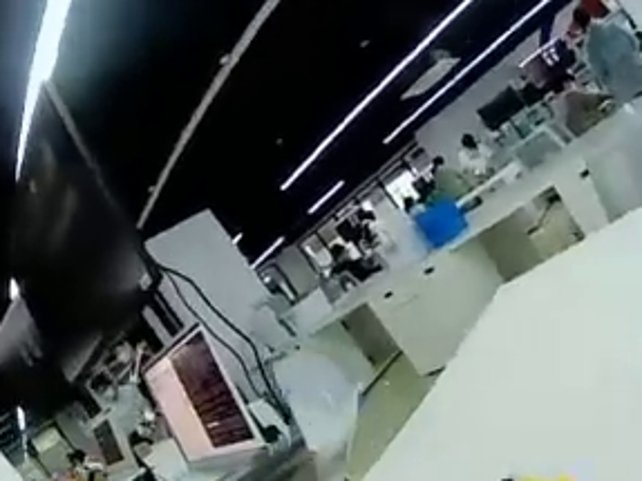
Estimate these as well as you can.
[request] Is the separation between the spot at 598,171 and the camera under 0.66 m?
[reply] no
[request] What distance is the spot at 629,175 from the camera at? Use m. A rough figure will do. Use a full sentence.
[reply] As far as I can tell, the spot at 629,175 is 1.0 m from the camera.
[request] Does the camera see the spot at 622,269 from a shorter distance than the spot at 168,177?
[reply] yes
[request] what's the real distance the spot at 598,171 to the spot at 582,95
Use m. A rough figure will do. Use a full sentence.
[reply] A string stretched from the spot at 598,171 to the spot at 582,95 would measure 3.2 m.
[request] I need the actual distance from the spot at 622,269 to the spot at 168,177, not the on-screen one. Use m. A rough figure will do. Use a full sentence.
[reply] A string stretched from the spot at 622,269 to the spot at 168,177 would measure 4.1 m.
